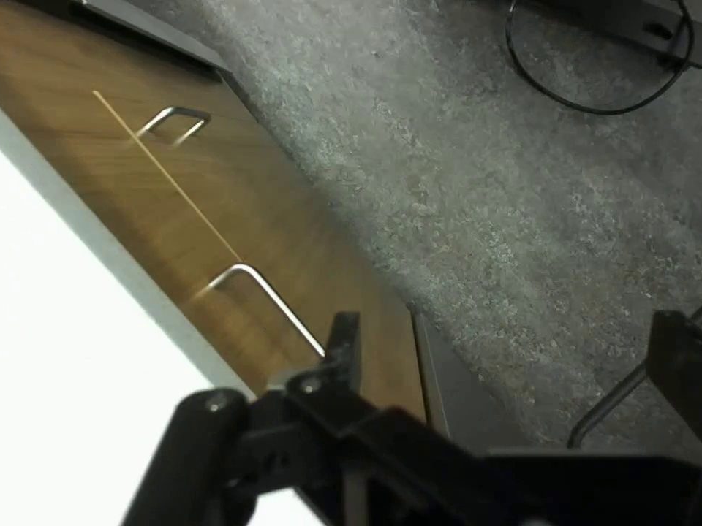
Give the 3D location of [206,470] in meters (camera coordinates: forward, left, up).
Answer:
(0.092, 0.024, -0.035)

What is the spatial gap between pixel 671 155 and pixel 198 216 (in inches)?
38.53

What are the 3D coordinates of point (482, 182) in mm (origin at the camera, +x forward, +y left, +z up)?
(1061, -264, 163)

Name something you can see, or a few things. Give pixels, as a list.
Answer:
- drawer handle (281, 307)

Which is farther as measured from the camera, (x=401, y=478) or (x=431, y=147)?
(x=431, y=147)

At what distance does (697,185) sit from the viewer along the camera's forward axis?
103.2 cm

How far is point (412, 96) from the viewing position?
3.412ft

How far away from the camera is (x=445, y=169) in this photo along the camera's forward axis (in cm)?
106.1

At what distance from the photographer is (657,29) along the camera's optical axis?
3.066ft

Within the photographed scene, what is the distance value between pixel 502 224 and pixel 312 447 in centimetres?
101.7

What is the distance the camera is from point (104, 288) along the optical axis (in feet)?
0.86

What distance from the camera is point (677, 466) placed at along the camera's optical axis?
0.09m

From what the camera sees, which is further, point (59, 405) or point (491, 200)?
point (491, 200)

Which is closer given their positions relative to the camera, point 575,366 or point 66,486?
point 66,486

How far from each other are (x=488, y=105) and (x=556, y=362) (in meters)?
0.56

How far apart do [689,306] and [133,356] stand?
1.15 meters

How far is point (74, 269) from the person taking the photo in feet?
0.86

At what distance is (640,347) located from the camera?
110.4 centimetres
